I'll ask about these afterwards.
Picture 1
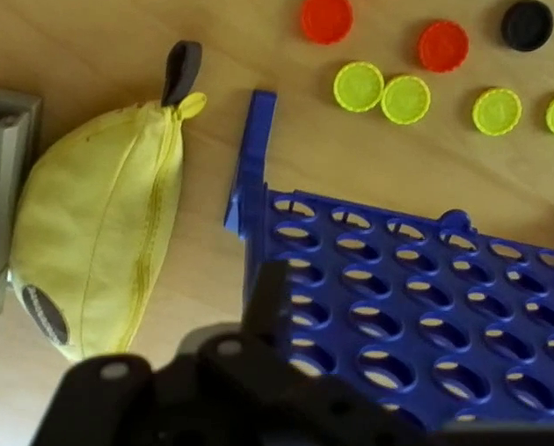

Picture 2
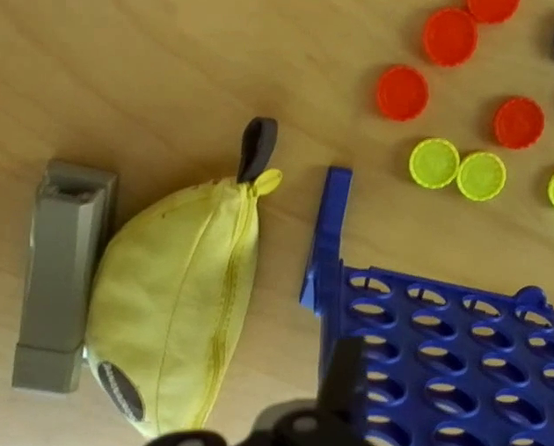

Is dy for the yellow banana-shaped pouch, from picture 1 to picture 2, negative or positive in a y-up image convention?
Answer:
Negative.
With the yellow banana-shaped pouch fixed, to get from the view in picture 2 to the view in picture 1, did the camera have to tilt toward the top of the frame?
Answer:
No.
